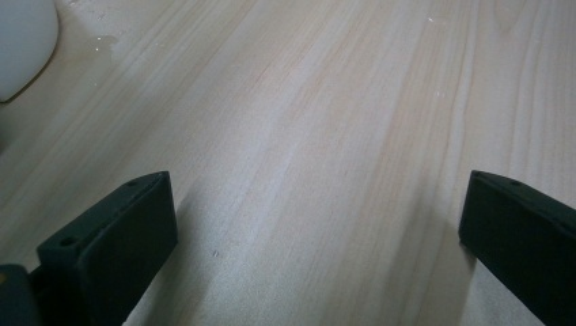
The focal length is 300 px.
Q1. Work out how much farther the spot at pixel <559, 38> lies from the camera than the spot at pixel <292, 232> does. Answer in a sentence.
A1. It's 43 millimeters farther away.

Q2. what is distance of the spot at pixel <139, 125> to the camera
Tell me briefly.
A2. About 116 millimeters.

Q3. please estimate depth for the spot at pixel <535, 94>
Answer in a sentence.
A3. It's about 125 millimeters away.

